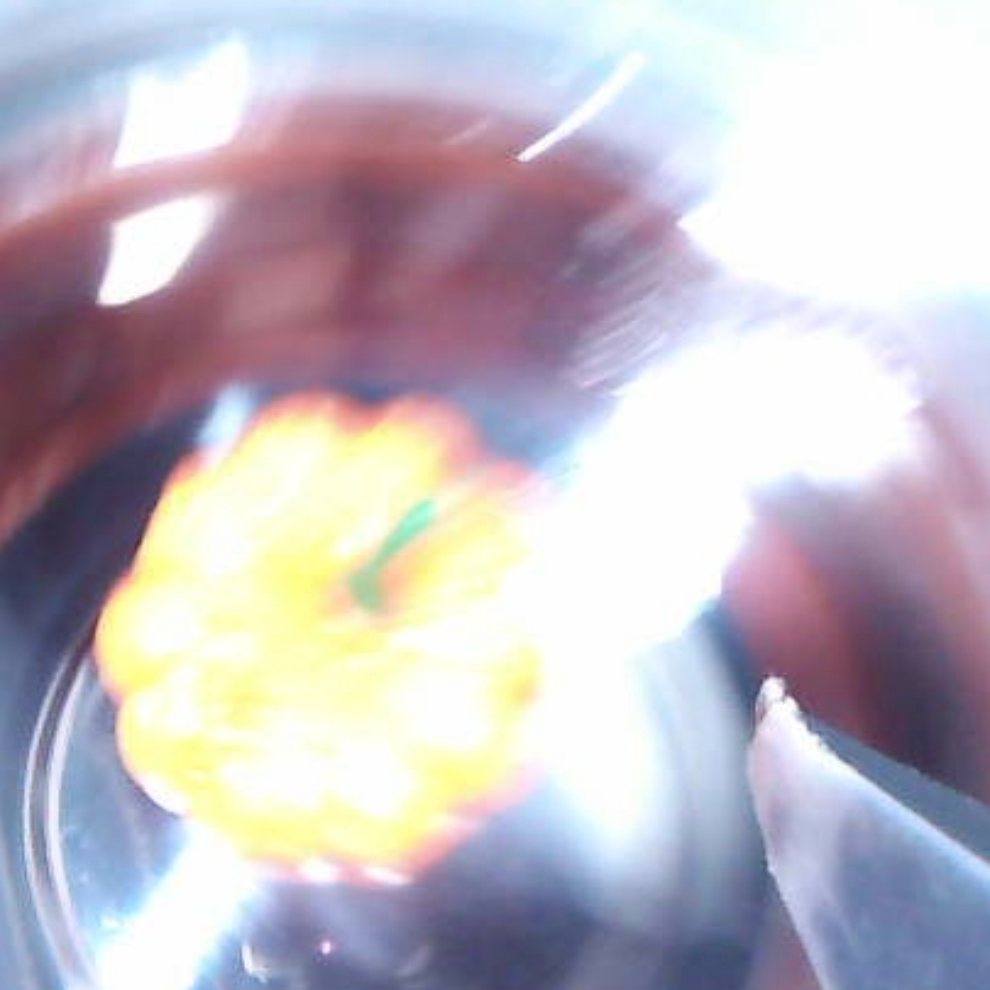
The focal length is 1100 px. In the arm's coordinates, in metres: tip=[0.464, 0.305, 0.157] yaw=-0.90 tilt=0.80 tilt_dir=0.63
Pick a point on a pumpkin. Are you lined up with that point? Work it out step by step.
Pumpkin: pixel (314, 639)
Spot straight below the gripper: (354, 784)
Gap right in the picture ≈ -0.007 m
Gap up in the picture ≈ 0.022 m
Picture right, in the arm's axes = (cos(yaw), sin(yaw)) = (cos(-0.90), sin(-0.90)) = (0.622, -0.783)
Picture up, in the arm's axes = (-sin(yaw), cos(yaw)) = (0.783, 0.622)
Move = gap right × picture right + gap up × picture up = -0.007 × (0.622, -0.783) + 0.022 × (0.783, 0.622) = (0.013, 0.019) m
Goal = tip + move = (0.464, 0.305) + (0.013, 0.019) = (0.477, 0.324) m
Length of the move = √(0.013² + 0.019²) = 0.023 m
Lined up (within 0.02 m)? 0.023 ≥ 0.02, so no
